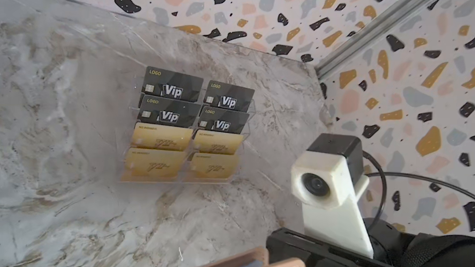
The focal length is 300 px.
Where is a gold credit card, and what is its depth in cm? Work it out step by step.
Location: (156, 137)
Endpoints: (132, 134), (189, 140)
Size in pixels = √((189 - 132)² + (140 - 134)²) = 57 px
True size ≈ 8.4 cm
Depth = focal length · true size / size in pixels = 300 · 8.4 / 57 = 44.2 cm
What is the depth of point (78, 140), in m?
0.413
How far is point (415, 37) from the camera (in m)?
0.680
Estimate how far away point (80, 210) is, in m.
0.384
